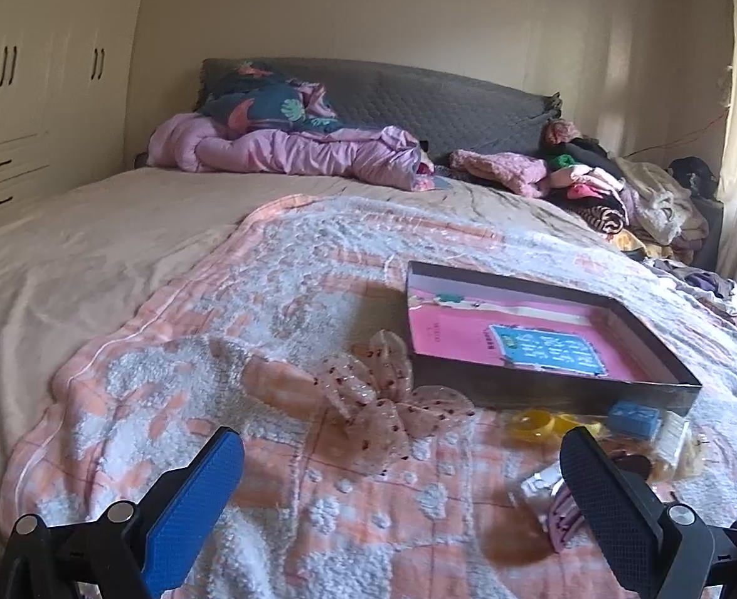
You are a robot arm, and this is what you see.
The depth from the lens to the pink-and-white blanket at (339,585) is 15.6 cm.
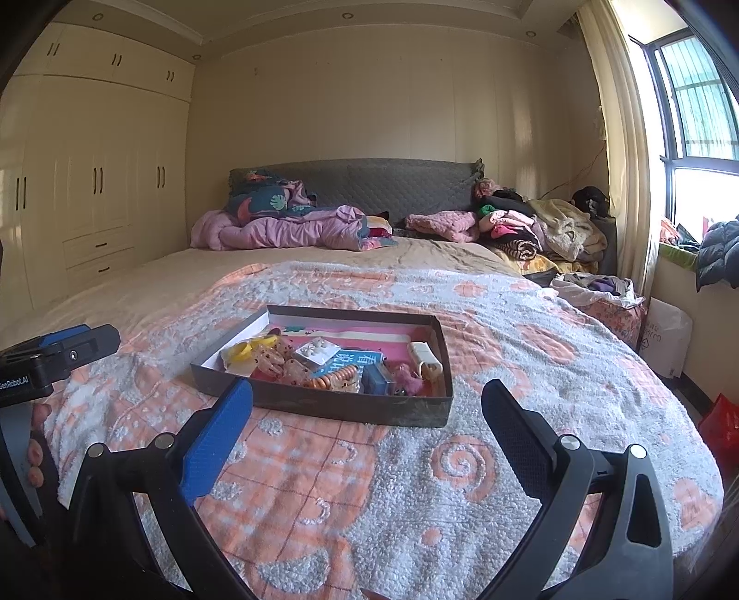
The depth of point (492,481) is 19.3 cm.
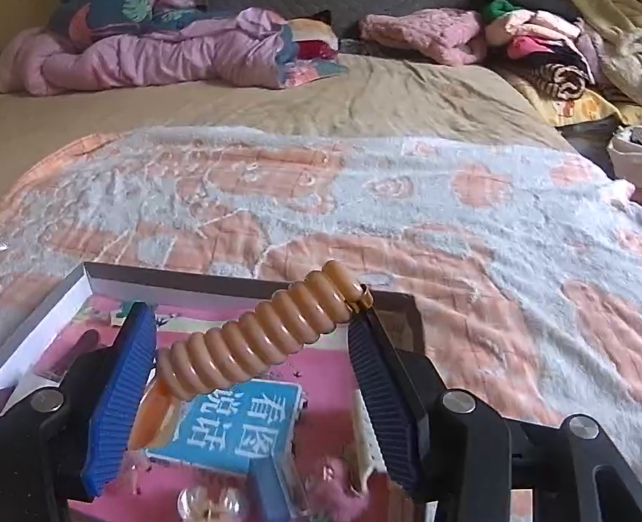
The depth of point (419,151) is 72.5 cm.
